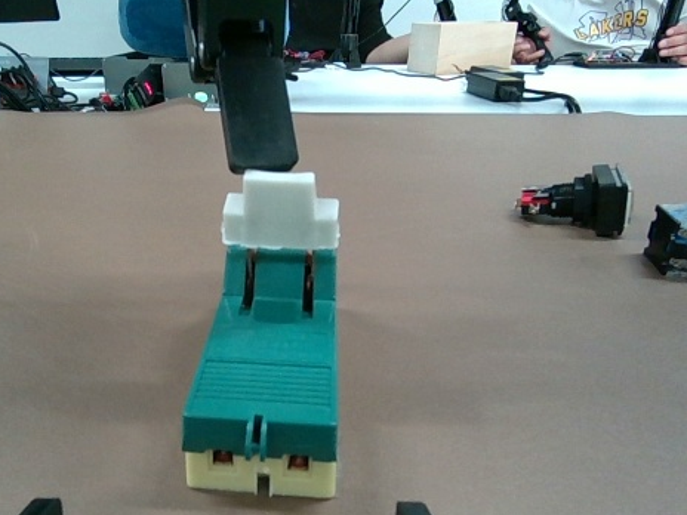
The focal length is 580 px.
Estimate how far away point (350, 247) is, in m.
0.336
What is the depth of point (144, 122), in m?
0.668
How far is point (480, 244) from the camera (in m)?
0.340
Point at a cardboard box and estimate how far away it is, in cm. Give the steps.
Location: (443, 48)
Edge pixels: (409, 48), (511, 48)
Size in pixels = 511 - 409 = 102 px
True size ≈ 19.9 cm
Depth = focal length * true size / size in pixels = 580 * 19.9 / 102 = 113.2 cm
